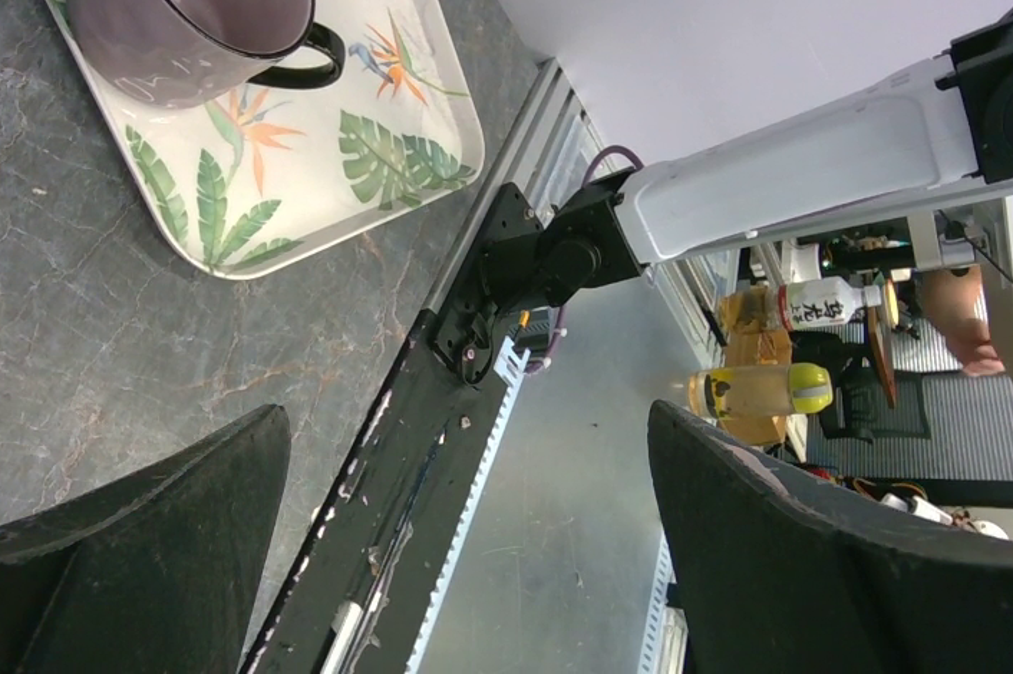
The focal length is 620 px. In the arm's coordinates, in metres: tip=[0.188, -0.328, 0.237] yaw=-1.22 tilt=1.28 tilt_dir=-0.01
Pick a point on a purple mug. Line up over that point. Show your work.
Purple mug: pixel (178, 42)
Going straight down, the gripper lands at: (106, 443)
Error right in the image ≈ -0.020 m, ignoring height (the point only appears right of the landing spot because of the viewpoint)
Error up in the image ≈ 0.167 m
Image right, in the arm's axes = (cos(yaw), sin(yaw)) = (cos(-1.22), sin(-1.22)) = (0.344, -0.939)
Image up, in the arm's axes = (-sin(yaw), cos(yaw)) = (0.939, 0.344)
Move = error right × image right + error up × image up = -0.020 × (0.344, -0.939) + 0.167 × (0.939, 0.344) = (0.150, 0.076) m
Target = tip + move = (0.188, -0.328) + (0.150, 0.076) = (0.338, -0.252) m
Length of the move = √(0.150² + 0.076²) = 0.168 m
Lined up before the move (within 0.02 m)? 0.168 ≥ 0.02, so no
